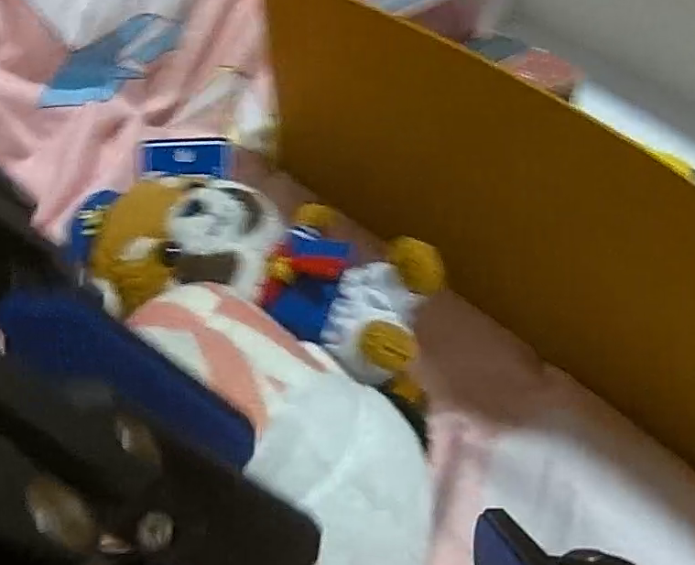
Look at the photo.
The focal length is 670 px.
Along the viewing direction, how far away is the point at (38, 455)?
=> 5.9 cm.
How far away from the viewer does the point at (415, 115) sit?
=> 23.9 cm.
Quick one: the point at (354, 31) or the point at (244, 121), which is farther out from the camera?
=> The point at (244, 121).
